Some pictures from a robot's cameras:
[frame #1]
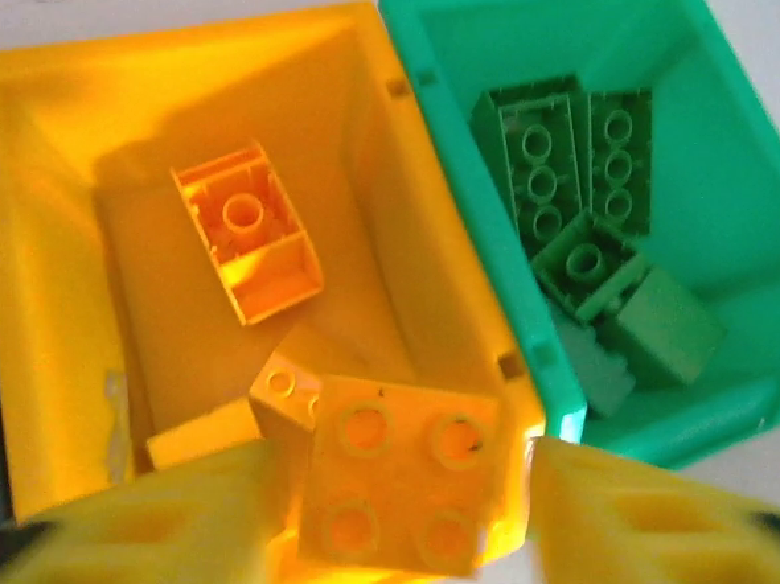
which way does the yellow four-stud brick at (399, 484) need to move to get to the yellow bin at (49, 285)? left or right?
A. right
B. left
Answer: B. left
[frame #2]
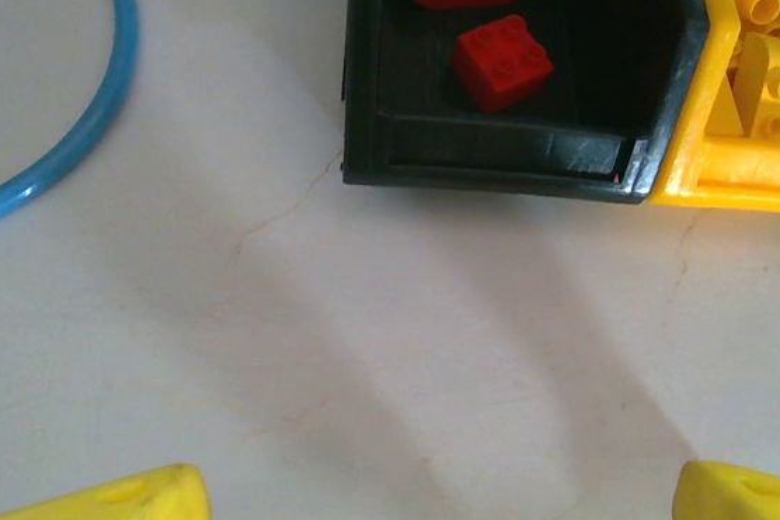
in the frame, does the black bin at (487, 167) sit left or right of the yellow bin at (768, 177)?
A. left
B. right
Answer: A. left
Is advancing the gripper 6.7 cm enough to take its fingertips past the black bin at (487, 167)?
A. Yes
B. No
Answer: B. No
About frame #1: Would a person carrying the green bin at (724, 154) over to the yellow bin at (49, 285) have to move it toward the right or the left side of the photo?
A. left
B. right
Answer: A. left
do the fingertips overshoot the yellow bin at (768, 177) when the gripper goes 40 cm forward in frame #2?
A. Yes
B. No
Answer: A. Yes
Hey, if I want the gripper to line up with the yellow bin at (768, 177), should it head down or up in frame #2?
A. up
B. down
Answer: A. up
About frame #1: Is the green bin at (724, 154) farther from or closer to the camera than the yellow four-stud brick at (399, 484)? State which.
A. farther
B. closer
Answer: A. farther
